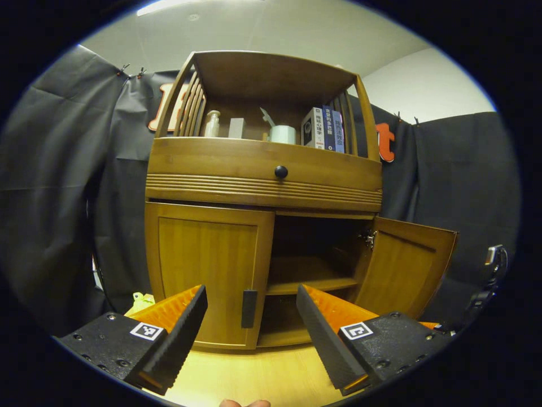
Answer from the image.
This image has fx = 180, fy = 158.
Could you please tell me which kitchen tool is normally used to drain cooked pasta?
A colander
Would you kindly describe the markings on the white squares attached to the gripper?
They have black-and-white square patterns that look like printed tracking markers.
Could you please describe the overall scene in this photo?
A wooden cabinet stands on a light wooden surface in front of dark hanging fabric, with a few small items kept in its open upper section. The lower right part is open, and two gripper jaws with orange inner faces reach in from the bottom of the view.
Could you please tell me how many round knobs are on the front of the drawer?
There is one round knob on the drawer.
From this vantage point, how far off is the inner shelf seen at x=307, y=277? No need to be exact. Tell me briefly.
Maybe 46 cm.
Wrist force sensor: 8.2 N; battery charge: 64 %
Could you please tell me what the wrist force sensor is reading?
The wrist force sensor is reading 8.2 N.
